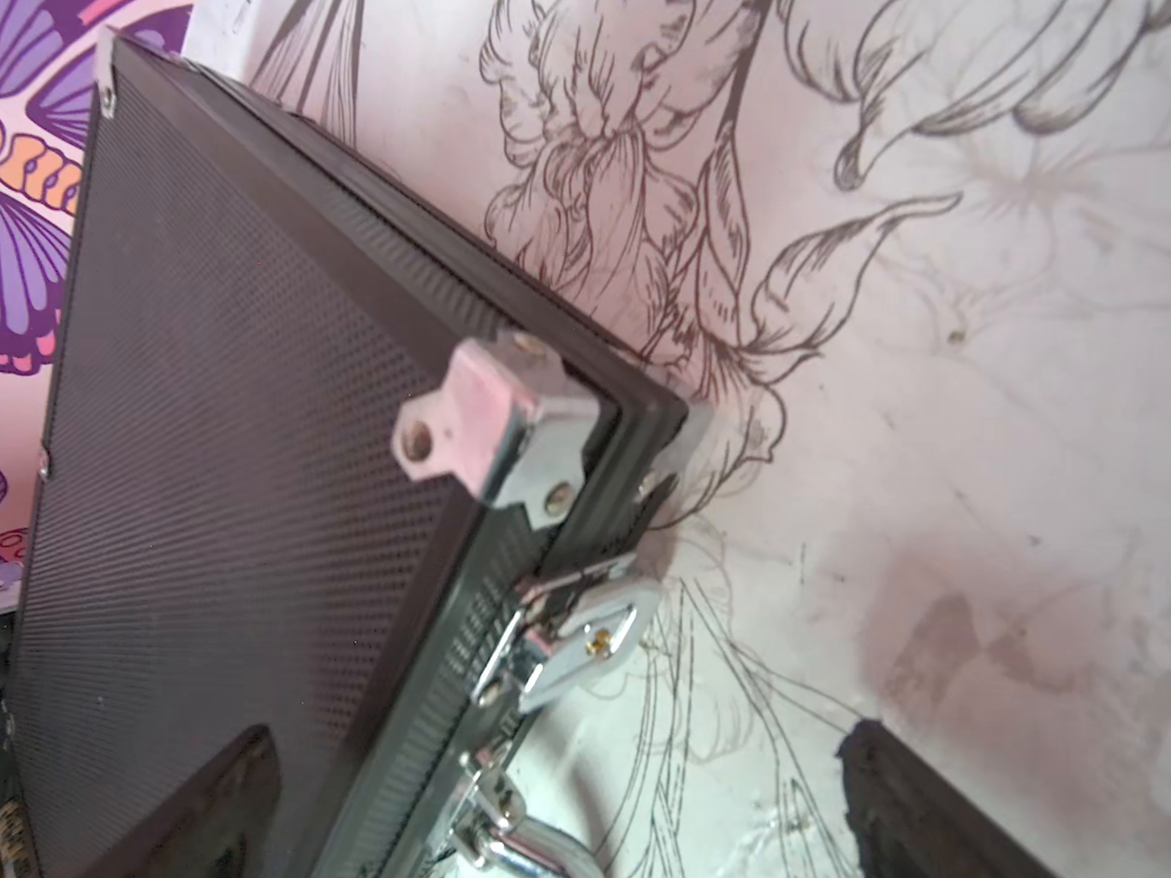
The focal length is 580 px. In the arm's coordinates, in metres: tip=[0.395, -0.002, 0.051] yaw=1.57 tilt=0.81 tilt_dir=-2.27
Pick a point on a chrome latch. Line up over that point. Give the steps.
Chrome latch: pixel (579, 637)
Spot straight below the gripper: (680, 679)
Offset right in the image ≈ -0.006 m
Offset up in the image ≈ 0.015 m
Image right, in the arm's axes = (cos(yaw), sin(yaw)) = (cos(1.57), sin(1.57)) = (0.001, 1.000)
Image up, in the arm's axes = (-sin(yaw), cos(yaw)) = (-1.000, 0.001)
Move = offset right × image right + offset up × image up = -0.006 × (0.001, 1.000) + 0.015 × (-1.000, 0.001) = (-0.015, -0.006) m
New position = tip + move = (0.395, -0.002) + (-0.015, -0.006) = (0.380, -0.008) m
Distance to move = √((-0.015)² + (-0.006)²) = 0.016 m
Lined up to begin with (within 0.02 m)? 0.016 < 0.02, so yes
